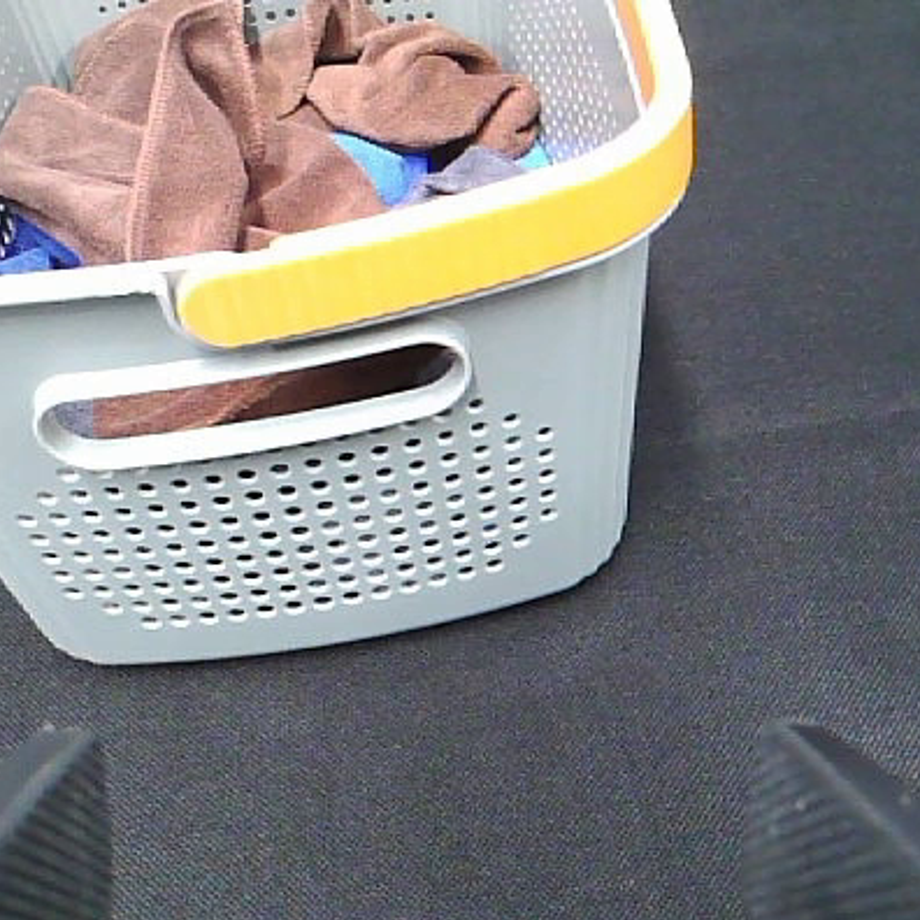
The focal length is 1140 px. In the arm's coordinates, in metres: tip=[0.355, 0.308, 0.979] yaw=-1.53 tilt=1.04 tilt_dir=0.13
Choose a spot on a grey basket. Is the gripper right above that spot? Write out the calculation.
Grey basket: at (338, 521)
Going straight down, the gripper lands: below the picture
Gap right in the picture ~ -0.048 m
Gap up in the picture ~ 0.176 m
Picture right, in the arm's axes = (cos(yaw), sin(yaw)) = (cos(-1.53), sin(-1.53)) = (0.041, -0.999)
Picture up, in the arm's axes = (-sin(yaw), cos(yaw)) = (0.999, 0.041)
Move = gap right * picture right + gap up * picture up = -0.048 * (0.041, -0.999) + 0.176 * (0.999, 0.041) = (0.174, 0.055) m
Target = tip + move = (0.355, 0.308) + (0.174, 0.055) = (0.529, 0.363) m
Distance to move = sqrt(0.174**2 + 0.055**2) = 0.182 m
Lined up (within 0.02 m)? 0.182 >= 0.02, so no
